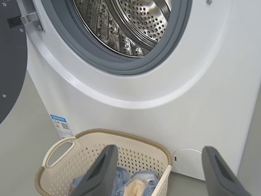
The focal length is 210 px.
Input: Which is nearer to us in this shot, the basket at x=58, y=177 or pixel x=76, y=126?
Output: the basket at x=58, y=177
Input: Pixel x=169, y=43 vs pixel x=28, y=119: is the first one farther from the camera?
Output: no
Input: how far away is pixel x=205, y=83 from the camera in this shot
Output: 366 mm
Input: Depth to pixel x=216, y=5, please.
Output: 312 mm
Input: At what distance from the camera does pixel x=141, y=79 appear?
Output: 462 mm
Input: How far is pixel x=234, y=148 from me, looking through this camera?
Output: 405 mm
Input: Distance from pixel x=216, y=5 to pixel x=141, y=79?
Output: 206 mm
